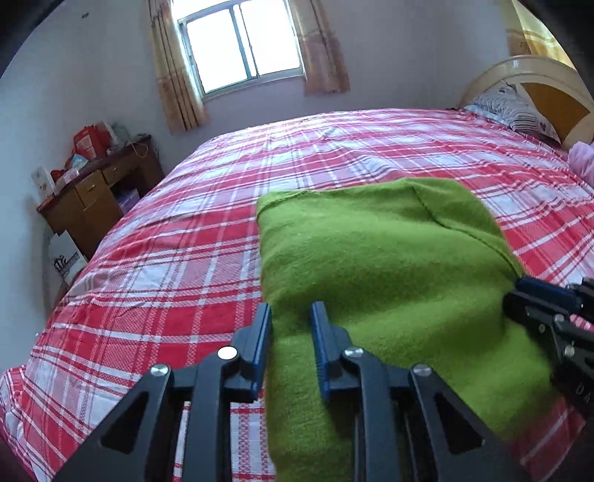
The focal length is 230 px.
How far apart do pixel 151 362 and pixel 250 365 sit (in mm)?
121

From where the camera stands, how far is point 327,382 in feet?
0.225

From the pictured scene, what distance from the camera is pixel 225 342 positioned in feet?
0.477

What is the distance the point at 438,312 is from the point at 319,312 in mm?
65

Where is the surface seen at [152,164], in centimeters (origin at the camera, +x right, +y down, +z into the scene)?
(-122.5, -77.3, 163.6)

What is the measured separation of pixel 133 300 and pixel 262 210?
0.564 ft

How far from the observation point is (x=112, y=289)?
21.6 cm

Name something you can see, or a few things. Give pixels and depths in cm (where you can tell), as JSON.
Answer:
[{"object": "soft green knitted cloth", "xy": [371, 259], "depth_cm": 13.0}, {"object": "striped pillow", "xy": [512, 108]}, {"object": "brown wooden desk", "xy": [92, 193]}, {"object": "bright window", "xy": [241, 40]}]

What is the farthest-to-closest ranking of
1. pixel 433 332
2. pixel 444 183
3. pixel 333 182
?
pixel 333 182
pixel 444 183
pixel 433 332

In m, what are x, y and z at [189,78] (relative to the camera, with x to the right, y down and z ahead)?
(-0.810, -1.407, 1.297)

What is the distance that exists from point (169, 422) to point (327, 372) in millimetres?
58

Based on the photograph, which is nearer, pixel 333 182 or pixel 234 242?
pixel 234 242

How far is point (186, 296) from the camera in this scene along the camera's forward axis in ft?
0.621

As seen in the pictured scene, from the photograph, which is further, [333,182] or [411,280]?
[333,182]

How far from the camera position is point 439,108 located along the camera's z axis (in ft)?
4.715

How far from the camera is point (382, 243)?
0.456 feet

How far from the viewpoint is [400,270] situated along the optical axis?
12.1 cm

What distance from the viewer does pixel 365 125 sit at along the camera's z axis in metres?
0.604
